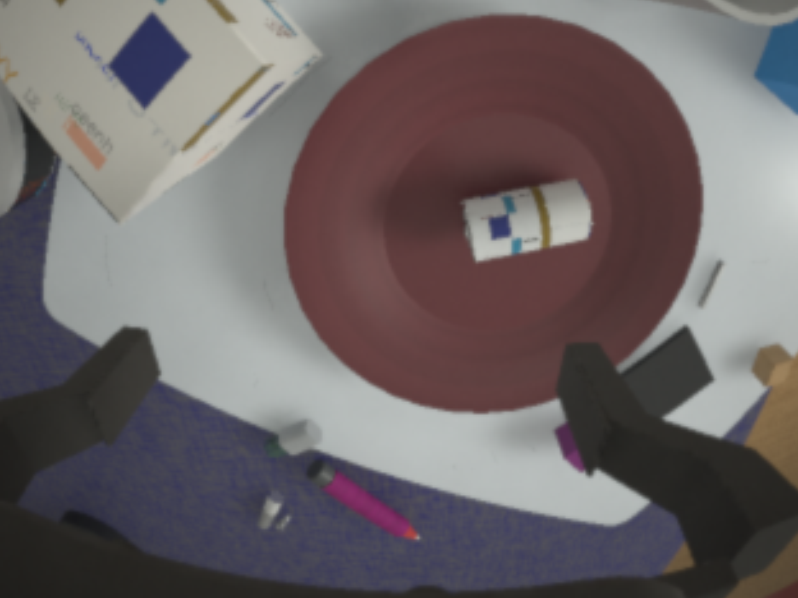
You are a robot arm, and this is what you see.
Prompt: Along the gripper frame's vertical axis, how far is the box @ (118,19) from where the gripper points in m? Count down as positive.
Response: -0.084

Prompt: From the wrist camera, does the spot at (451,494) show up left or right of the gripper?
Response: right

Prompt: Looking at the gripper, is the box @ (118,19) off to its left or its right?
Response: left

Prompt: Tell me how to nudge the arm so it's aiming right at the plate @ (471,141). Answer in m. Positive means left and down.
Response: -0.039, -0.034

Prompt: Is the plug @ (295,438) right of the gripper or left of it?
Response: left

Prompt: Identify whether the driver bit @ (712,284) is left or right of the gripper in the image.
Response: right

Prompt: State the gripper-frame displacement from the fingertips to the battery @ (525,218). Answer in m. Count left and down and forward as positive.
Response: -0.059, -0.008, 0.084

